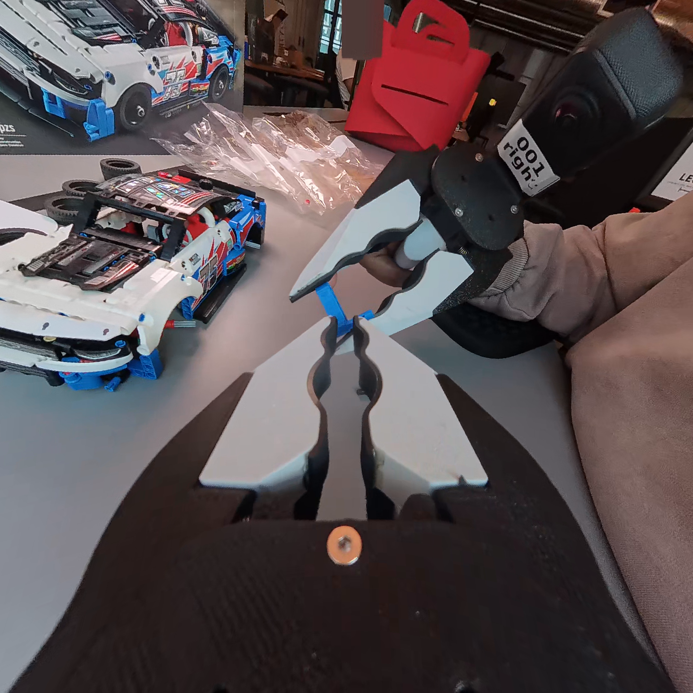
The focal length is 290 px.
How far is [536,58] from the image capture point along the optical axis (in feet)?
15.731

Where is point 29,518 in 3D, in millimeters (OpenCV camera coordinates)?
(-144, 78, 132)

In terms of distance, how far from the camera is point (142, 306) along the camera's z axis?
0.586 ft

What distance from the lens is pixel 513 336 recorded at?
0.316 metres

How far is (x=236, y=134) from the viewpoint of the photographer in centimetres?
45.0

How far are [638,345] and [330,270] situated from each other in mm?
255

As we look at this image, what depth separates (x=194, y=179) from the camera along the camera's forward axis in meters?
0.330

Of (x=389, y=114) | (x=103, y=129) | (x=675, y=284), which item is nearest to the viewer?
(x=675, y=284)

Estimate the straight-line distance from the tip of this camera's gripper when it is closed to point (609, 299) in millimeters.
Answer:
314

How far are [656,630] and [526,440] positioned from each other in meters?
0.113

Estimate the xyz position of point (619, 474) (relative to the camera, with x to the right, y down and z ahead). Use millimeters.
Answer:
(187, 88, 199)

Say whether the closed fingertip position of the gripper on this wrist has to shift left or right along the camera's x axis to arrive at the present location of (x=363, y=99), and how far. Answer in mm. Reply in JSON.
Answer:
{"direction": "right", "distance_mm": 49}

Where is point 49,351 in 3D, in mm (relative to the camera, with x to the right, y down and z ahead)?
(-160, 3, 156)

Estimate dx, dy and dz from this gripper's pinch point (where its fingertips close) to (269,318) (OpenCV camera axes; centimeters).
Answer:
(-7.1, -1.2, 11.6)

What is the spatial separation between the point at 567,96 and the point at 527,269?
0.187 metres

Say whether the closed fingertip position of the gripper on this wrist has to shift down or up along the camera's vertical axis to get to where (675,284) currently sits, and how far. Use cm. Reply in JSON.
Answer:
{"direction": "up", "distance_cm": 3.5}

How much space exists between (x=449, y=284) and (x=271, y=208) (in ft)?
1.208

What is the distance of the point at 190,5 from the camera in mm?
415

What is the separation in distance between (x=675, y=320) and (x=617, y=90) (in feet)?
0.631

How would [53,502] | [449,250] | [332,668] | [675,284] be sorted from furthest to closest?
1. [675,284]
2. [449,250]
3. [53,502]
4. [332,668]

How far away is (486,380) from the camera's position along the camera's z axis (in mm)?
282

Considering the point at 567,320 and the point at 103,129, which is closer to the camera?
the point at 567,320

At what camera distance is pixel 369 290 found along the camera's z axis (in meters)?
0.349

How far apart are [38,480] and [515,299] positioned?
38.7 cm

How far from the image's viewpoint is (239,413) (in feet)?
0.265

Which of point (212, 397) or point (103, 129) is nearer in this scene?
point (212, 397)

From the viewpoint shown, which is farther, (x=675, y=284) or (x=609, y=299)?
(x=609, y=299)
